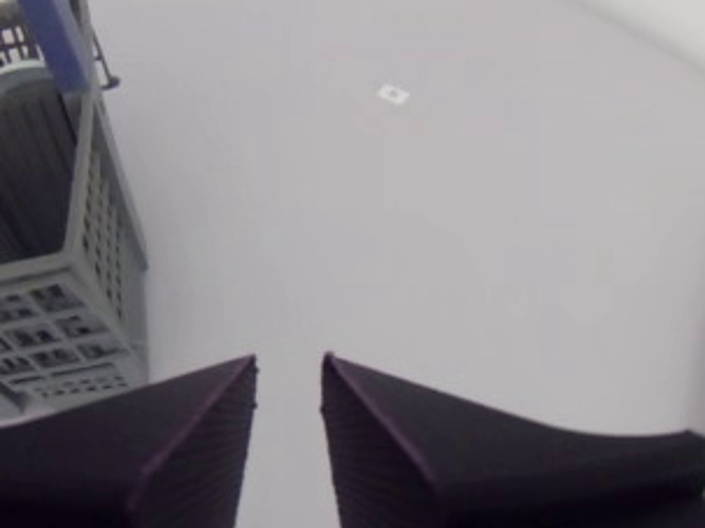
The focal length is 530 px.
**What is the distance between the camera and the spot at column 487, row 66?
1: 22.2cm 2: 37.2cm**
2

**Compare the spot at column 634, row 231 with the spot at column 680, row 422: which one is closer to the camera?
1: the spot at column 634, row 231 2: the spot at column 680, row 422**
2

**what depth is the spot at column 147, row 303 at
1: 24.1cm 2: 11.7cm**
1

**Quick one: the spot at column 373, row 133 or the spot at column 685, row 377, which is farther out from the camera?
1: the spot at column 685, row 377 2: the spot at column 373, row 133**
2

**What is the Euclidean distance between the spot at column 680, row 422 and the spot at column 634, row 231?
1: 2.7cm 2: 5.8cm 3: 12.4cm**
3

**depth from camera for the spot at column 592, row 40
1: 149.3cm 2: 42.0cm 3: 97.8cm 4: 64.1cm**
2

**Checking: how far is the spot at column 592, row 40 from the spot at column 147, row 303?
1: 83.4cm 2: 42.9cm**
2

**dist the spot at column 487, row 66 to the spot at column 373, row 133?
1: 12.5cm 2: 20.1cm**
1

